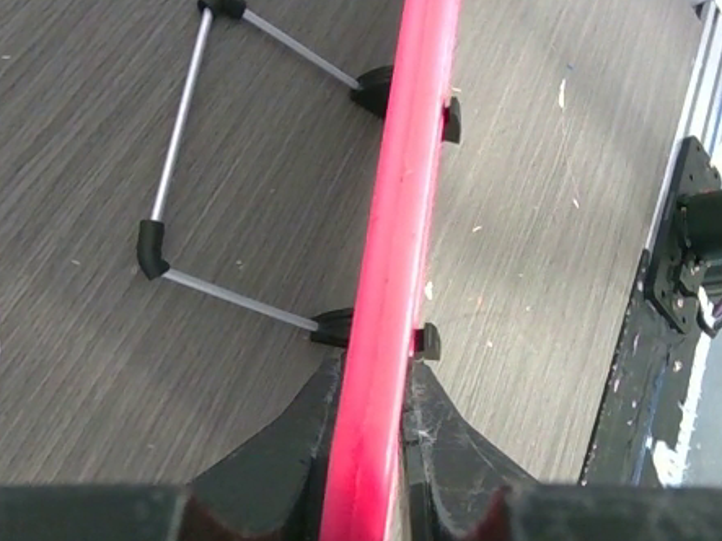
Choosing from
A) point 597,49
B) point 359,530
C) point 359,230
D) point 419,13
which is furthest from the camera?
point 597,49

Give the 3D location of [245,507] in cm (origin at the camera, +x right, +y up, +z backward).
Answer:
(-1.2, -2.5, -7.3)

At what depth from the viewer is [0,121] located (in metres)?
0.29

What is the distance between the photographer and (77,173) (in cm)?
30.7

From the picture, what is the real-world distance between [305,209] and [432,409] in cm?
28.1

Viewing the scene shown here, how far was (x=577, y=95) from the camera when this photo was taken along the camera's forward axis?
1.891 ft

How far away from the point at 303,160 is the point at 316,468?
0.31 metres

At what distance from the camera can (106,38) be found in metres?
0.33

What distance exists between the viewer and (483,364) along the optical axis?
0.46 meters

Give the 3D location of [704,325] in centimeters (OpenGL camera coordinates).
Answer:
(32.3, -5.1, -65.0)

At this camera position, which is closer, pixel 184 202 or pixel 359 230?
pixel 184 202

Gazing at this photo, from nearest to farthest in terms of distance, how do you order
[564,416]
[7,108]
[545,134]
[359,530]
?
[359,530]
[7,108]
[564,416]
[545,134]

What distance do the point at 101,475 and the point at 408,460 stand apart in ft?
0.78

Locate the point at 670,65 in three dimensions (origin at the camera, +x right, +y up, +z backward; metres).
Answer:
(0.311, 0.205, -0.700)

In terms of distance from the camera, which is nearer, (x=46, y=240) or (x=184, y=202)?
(x=46, y=240)

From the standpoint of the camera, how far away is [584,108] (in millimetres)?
581

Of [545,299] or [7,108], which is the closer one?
[7,108]

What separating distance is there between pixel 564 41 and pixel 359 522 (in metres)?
0.57

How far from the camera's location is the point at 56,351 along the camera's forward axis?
29.1 centimetres

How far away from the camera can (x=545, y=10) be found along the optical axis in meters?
0.56

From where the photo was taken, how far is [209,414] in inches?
12.96

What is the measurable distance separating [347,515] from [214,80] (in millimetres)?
315

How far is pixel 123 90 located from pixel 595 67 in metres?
0.43
